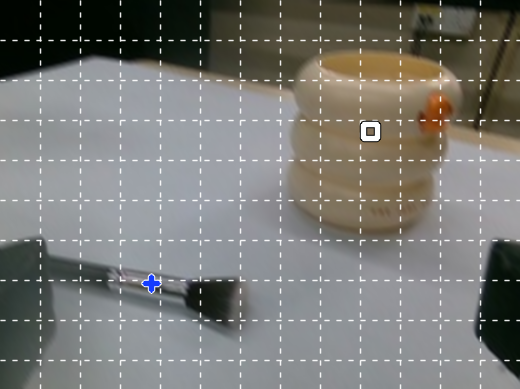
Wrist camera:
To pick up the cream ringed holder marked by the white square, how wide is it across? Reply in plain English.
Best guess: 3.8 inches.
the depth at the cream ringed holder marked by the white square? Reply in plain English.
Maybe 9.9 inches.
